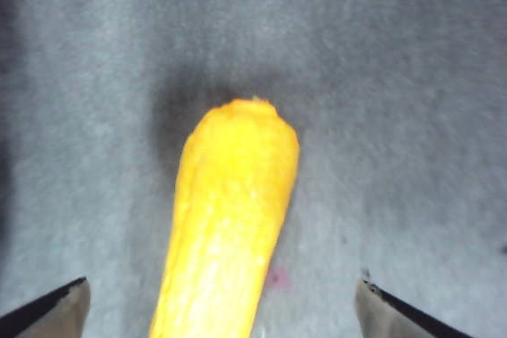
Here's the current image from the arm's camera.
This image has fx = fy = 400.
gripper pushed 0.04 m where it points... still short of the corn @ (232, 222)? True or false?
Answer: false
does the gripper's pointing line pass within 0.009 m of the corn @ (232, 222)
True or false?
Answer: false
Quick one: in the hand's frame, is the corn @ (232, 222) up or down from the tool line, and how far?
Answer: up: 0.020 m
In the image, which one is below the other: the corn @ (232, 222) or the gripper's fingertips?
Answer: the gripper's fingertips
